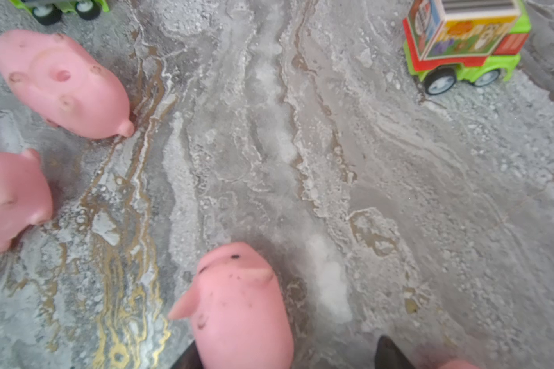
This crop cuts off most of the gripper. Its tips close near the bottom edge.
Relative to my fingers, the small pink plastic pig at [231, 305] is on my left.
